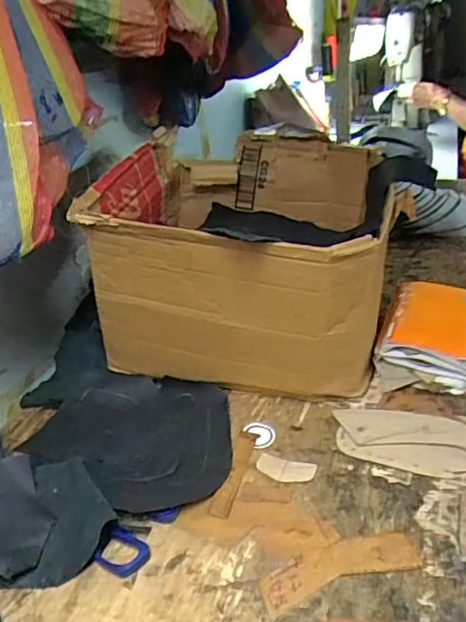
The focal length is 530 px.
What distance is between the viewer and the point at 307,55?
91.52 inches

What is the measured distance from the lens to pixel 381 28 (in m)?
1.593

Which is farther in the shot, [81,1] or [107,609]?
[81,1]

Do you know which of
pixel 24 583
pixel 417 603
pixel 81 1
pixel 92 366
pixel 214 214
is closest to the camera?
pixel 417 603

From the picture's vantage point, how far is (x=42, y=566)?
0.494 m

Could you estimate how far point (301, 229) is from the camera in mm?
829

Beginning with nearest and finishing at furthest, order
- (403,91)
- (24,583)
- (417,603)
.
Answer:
(417,603), (24,583), (403,91)

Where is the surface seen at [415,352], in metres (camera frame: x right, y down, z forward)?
(0.227, 0.051, 0.661)

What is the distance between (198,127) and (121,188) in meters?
0.502

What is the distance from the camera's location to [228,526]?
0.521 m

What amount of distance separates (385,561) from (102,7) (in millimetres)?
647

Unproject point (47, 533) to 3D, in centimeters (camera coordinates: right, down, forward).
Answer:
(-18.1, 21.7, 52.3)

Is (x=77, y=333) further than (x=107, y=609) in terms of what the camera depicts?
Yes

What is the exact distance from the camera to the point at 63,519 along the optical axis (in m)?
0.527

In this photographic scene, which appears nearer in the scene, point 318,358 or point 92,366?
point 318,358

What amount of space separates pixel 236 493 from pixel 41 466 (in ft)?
0.745

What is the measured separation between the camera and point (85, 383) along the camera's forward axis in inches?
28.60

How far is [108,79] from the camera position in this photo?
819 mm

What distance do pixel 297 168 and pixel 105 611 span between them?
2.318 feet

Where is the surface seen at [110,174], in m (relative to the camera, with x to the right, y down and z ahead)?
(-0.160, -0.178, 0.704)

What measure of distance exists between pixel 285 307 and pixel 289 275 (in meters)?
0.043

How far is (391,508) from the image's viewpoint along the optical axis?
1.697 ft

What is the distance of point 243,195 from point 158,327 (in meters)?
0.363
